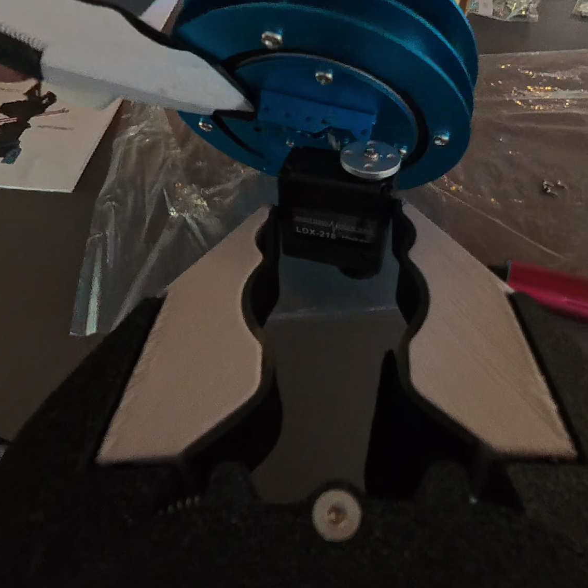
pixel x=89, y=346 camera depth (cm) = 20.3
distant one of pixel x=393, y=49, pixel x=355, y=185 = pixel x=355, y=185
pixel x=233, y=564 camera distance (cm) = 5.2
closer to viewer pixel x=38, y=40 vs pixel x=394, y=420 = pixel x=38, y=40
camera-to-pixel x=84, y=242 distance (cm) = 22.6
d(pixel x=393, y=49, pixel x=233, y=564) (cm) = 11.9
